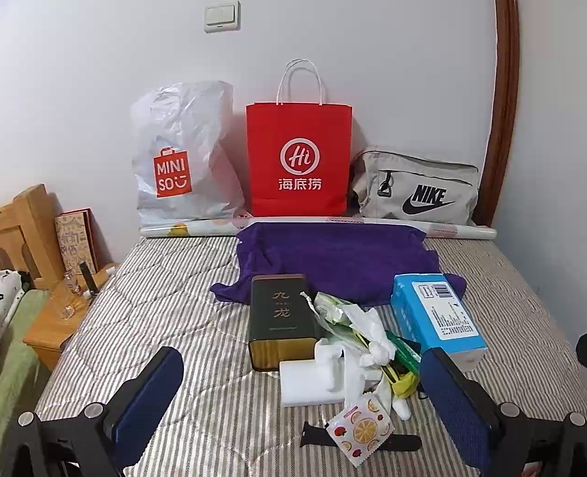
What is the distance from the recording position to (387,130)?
2.311ft

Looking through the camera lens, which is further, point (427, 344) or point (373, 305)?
point (373, 305)

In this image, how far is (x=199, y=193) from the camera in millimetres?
578

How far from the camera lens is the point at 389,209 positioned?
0.642 metres

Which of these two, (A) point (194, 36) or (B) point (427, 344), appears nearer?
(B) point (427, 344)

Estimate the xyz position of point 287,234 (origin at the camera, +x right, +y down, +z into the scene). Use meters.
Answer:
(-0.013, -0.009, 0.584)

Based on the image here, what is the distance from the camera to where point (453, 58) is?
59.2 cm

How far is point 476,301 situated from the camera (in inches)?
17.28

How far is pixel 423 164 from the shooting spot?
2.067 ft

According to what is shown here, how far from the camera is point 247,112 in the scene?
1.846 ft

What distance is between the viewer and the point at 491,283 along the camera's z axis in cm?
48.6

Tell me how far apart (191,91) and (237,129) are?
18.6 centimetres

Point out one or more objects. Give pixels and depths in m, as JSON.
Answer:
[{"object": "fruit-print packet", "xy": [360, 428], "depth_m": 0.237}]

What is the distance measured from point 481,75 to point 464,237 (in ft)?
1.682

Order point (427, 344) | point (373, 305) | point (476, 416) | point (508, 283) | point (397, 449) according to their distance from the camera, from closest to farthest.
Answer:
point (476, 416)
point (397, 449)
point (427, 344)
point (373, 305)
point (508, 283)

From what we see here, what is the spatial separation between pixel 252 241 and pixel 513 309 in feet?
1.741

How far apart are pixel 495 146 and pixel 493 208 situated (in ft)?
0.682

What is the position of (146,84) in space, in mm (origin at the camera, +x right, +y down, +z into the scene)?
(-388, -420, 600)
